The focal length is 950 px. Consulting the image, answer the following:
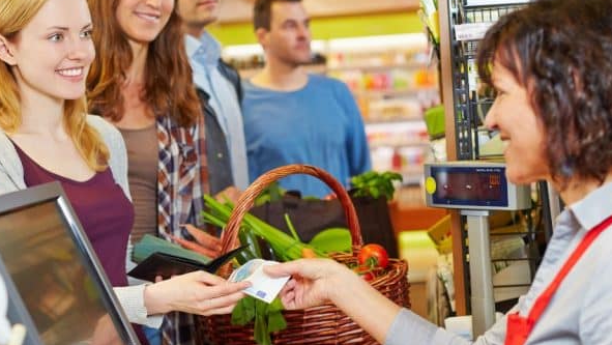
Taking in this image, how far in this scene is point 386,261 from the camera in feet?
7.75

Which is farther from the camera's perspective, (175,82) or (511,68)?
(175,82)

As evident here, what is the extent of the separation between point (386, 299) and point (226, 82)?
234 centimetres

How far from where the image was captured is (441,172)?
2114 millimetres

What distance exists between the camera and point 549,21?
1.38 metres

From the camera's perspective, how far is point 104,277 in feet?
5.23

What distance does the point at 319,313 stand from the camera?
2175mm

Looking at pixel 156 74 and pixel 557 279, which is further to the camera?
pixel 156 74

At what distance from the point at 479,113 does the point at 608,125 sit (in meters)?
1.10

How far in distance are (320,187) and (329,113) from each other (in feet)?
1.21

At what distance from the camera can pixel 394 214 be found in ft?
21.4

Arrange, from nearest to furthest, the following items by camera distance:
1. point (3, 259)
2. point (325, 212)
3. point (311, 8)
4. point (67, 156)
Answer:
point (3, 259) → point (67, 156) → point (325, 212) → point (311, 8)

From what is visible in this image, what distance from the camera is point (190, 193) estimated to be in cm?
315

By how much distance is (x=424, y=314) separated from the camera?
11.0ft

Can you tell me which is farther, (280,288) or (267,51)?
(267,51)

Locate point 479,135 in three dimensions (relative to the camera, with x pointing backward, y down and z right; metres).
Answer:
(-2.57, -0.10, 0.47)

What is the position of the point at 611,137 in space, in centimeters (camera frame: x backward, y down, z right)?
(-136, -5, 43)

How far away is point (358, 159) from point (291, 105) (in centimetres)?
47

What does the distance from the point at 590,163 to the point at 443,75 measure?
0.93 meters

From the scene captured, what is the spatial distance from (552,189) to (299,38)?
288 centimetres

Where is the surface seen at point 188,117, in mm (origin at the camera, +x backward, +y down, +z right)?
(-3146, -181, -386)

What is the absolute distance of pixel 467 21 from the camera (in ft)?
7.43

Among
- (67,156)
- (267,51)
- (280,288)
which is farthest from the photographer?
(267,51)
